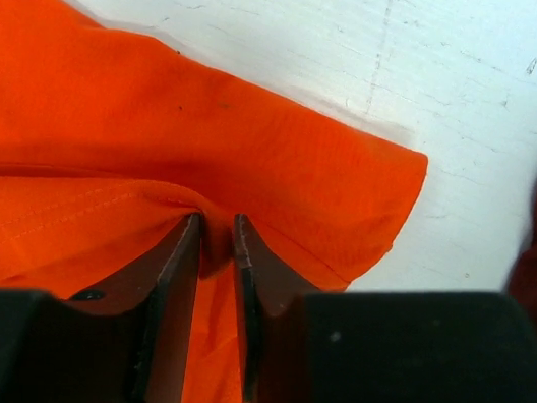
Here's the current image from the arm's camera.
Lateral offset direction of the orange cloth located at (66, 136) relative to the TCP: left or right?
left

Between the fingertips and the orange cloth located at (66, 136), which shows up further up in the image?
The orange cloth located at (66, 136) is further up in the image.

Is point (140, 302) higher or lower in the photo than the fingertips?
In the photo, point (140, 302) appears lower than the fingertips.

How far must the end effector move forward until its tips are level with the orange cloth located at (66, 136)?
About 0.044 m, forward only.

